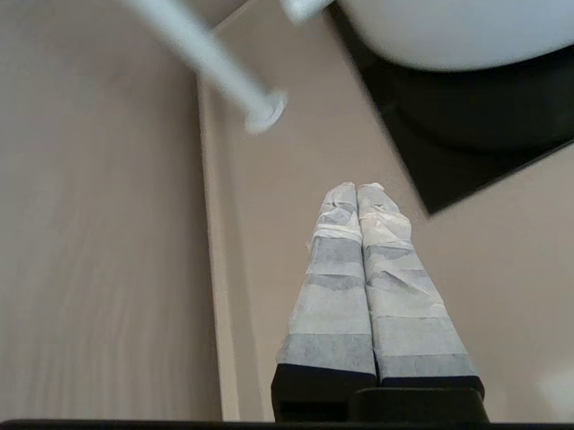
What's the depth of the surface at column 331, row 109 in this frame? Estimated at 39.9 cm.
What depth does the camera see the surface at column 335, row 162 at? Roughly 36.5 cm.
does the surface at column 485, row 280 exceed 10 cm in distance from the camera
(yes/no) Yes
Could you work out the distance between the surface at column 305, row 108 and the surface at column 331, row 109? It's about 3.7 cm.
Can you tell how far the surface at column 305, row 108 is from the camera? Maybe 42.4 cm.
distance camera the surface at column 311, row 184 37.0 cm from the camera.
